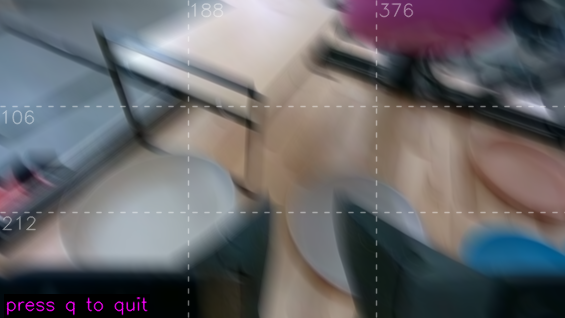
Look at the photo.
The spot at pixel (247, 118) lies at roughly 30.8 cm from the camera.
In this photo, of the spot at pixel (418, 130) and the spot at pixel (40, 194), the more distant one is the spot at pixel (418, 130).
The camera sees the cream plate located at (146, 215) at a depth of 37.0 cm.
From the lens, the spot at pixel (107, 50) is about 33.6 cm away.
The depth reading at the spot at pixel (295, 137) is 51.3 cm.
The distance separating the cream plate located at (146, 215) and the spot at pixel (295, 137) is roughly 27.0 cm.
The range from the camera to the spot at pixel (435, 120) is 61.2 cm.
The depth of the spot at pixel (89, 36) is 230.1 cm.
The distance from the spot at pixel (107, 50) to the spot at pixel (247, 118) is 19.3 cm.
